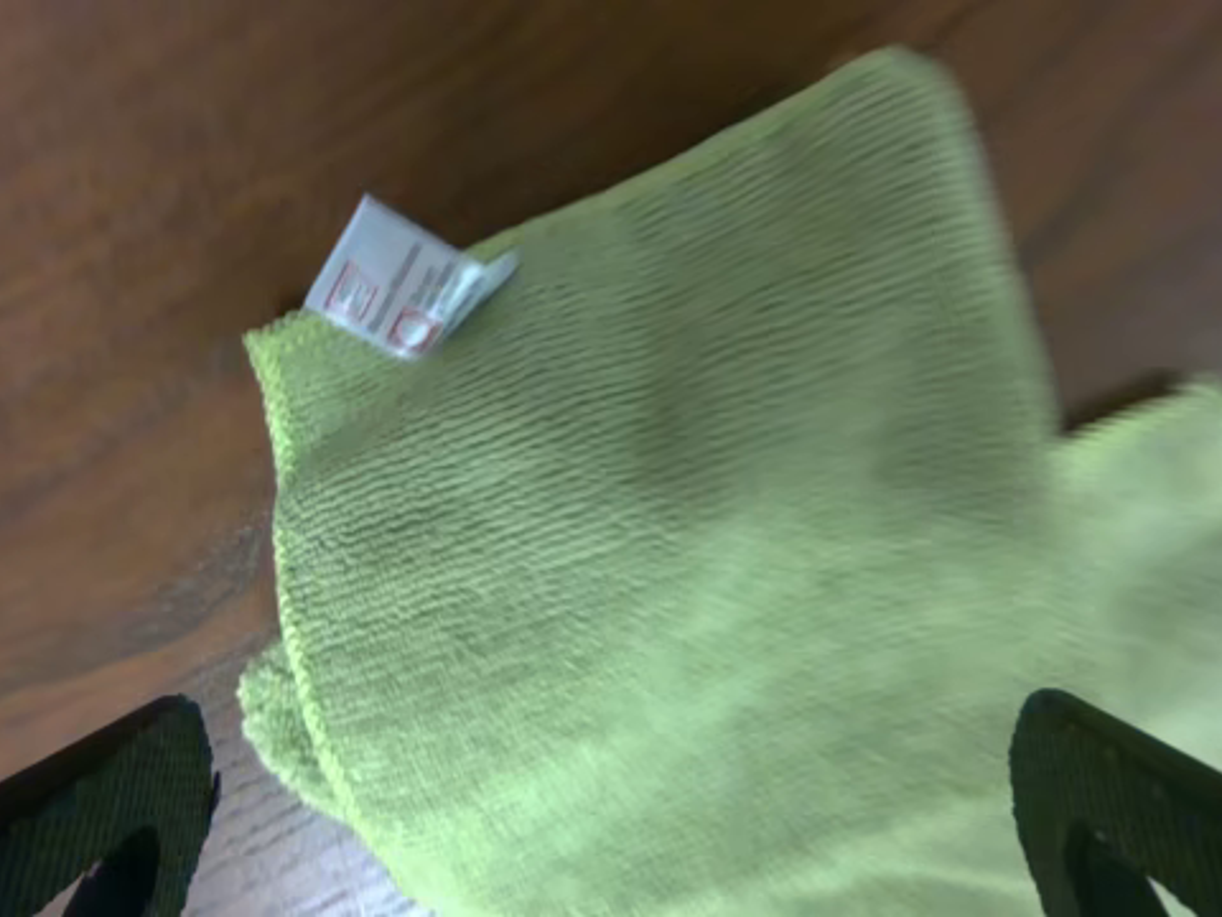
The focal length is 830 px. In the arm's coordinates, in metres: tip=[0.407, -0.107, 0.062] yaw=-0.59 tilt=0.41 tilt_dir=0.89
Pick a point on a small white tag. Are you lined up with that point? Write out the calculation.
Small white tag: pixel (398, 276)
Where the gripper would land: (588, 649)
Error right in the picture ≈ -0.033 m
Error up in the picture ≈ 0.064 m
Picture right, in the arm's axes = (cos(yaw), sin(yaw)) = (cos(-0.59), sin(-0.59)) = (0.831, -0.556)
Picture up, in the arm's axes = (-sin(yaw), cos(yaw)) = (0.556, 0.831)
Move = error right · picture right + error up · picture up = -0.033 · (0.831, -0.556) + 0.064 · (0.556, 0.831) = (0.008, 0.072) m
New position = tip + move = (0.407, -0.107) + (0.008, 0.072) = (0.415, -0.035) m
Length of the move = √(0.008² + 0.072²) = 0.072 m
Lined up (within 0.02 m)? 0.072 ≥ 0.02, so no
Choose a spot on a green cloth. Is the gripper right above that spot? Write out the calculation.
Green cloth: pixel (759, 510)
Where the gripper would land: (588, 649)
Error right in the picture ≈ 0.031 m
Error up in the picture ≈ 0.024 m
Picture right, in the arm's axes = (cos(yaw), sin(yaw)) = (cos(-0.59), sin(-0.59)) = (0.831, -0.556)
Picture up, in the arm's axes = (-sin(yaw), cos(yaw)) = (0.556, 0.831)
Move = error right · picture right + error up · picture up = 0.031 · (0.831, -0.556) + 0.024 · (0.556, 0.831) = (0.039, 0.003) m
New position = tip + move = (0.407, -0.107) + (0.039, 0.003) = (0.446, -0.104) m
Length of the move = √(0.039² + 0.003²) = 0.039 m
Lined up (within 0.02 m)? 0.039 ≥ 0.02, so no
